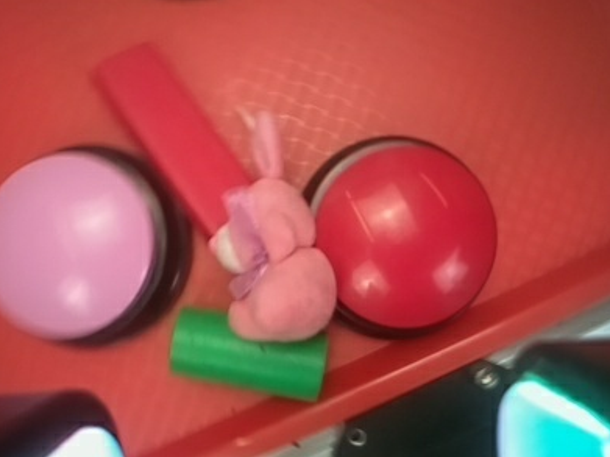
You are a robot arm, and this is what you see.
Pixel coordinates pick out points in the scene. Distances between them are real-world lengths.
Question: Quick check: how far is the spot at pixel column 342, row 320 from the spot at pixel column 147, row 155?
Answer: 10.9 cm.

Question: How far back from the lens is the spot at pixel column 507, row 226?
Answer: 23.4 cm.

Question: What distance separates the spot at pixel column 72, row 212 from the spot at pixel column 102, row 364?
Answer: 7.4 cm.

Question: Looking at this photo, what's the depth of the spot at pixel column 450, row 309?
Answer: 19.6 cm.

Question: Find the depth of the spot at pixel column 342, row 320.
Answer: 22.4 cm.

